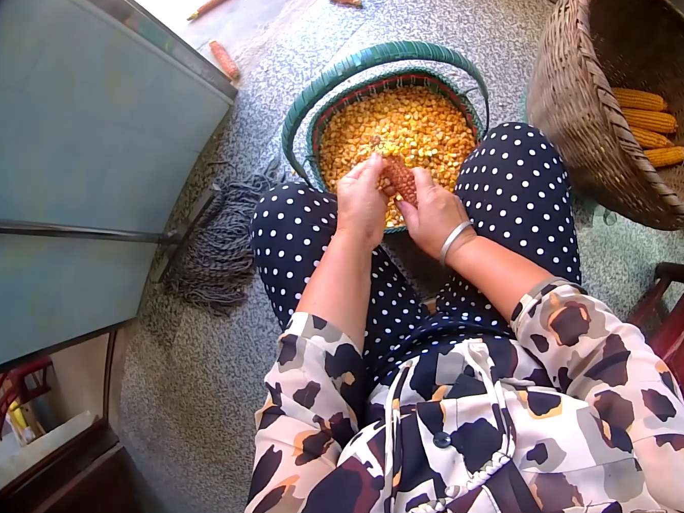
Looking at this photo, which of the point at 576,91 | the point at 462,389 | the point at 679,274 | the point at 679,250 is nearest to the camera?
the point at 462,389

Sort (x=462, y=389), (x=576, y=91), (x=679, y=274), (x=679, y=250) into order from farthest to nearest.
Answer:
1. (x=679, y=250)
2. (x=679, y=274)
3. (x=576, y=91)
4. (x=462, y=389)

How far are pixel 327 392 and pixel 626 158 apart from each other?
18.28 inches

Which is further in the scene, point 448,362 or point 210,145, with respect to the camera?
point 210,145

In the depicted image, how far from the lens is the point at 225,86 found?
0.74m

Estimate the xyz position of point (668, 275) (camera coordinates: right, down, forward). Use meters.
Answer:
(0.900, 0.058, 0.521)

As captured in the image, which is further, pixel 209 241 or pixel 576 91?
pixel 209 241

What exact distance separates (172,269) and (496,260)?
826 mm

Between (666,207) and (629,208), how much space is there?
73 millimetres

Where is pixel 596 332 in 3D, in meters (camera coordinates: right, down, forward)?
(0.217, 0.069, 0.202)

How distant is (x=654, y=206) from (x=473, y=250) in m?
0.31

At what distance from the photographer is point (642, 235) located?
595mm

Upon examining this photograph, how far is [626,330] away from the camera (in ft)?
0.60

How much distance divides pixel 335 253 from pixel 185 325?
73.7cm

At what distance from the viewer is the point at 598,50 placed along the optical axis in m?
0.46

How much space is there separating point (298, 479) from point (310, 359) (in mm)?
112

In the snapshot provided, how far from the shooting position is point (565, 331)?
9.02 inches

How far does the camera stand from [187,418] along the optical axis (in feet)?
2.96

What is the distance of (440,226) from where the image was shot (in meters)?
0.34

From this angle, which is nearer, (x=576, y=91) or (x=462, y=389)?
(x=462, y=389)

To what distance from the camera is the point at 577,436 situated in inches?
4.73

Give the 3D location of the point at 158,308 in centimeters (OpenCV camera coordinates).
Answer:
(-60.6, 16.3, 88.8)

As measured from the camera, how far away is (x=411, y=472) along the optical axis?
0.526ft
